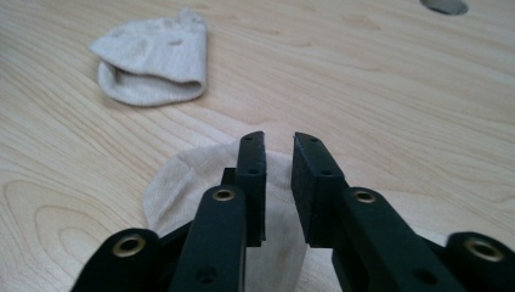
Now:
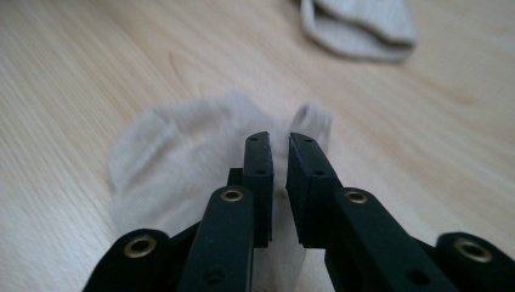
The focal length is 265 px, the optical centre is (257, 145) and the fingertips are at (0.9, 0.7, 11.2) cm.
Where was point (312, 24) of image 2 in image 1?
[106, 85]
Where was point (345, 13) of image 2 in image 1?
[135, 69]
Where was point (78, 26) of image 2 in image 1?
out of view
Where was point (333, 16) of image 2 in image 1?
[128, 73]
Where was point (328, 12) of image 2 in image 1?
[122, 70]
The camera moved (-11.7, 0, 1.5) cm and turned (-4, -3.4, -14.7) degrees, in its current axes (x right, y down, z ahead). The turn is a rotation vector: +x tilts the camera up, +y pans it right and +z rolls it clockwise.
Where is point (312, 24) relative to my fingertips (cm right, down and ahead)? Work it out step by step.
Match in image 1: (106, 85)
Lens distortion: small
Corrected for the turn = (106, 85) rotated by (4, 3.4, 14.7) degrees = (145, 33)
Disparity in x = 145 - 312 = -167 px
Pixels from centre = 145 - 257 = -112 px
Depth = (focal length * move right - pixels from centre * move ahead) / disparity = (265 * (-11.7) - (-112) * 1.5) / (-167) = (-3100.5 - (-168)) / (-167) = -2932.5 / (-167) = 17.6 cm
Right of the camera = (x - centre x) * depth / focal length = (312 - 257) * 17.6 / 265 = 3.7 cm
Down from the camera = (y - centre y) * depth / focal length = (24 - 145) * 17.6 / 265 = -8.0 cm
From the fingertips = (right, down, depth) - fingertips = (3.7, -8.0, 17.6) - (0.9, 0.7, 11.2) = (2.8, -8.7, 6.4) cm
Between the fingers? no
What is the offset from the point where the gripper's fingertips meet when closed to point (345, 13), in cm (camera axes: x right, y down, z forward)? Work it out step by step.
Match in image 1: (135, 69)
Lens distortion: small
Corrected for the turn = (135, 69) rotated by (4, 3.4, 14.7) degrees = (176, 24)
Disparity in x = 176 - 345 = -169 px
Pixels from centre = 176 - 257 = -81 px
Depth = (focal length * move right - pixels from centre * move ahead) / disparity = (265 * (-11.7) - (-81) * 1.5) / (-169) = (-3100.5 - (-121.5)) / (-169) = -2979 / (-169) = 17.6 cm
Right of the camera = (x - centre x) * depth / focal length = (345 - 257) * 17.6 / 265 = 5.8 cm
Down from the camera = (y - centre y) * depth / focal length = (13 - 145) * 17.6 / 265 = -8.8 cm
From the fingertips = (right, down, depth) - fingertips = (5.8, -8.8, 17.6) - (0.9, 0.7, 11.2) = (4.9, -9.5, 6.4) cm
Between the fingers? no
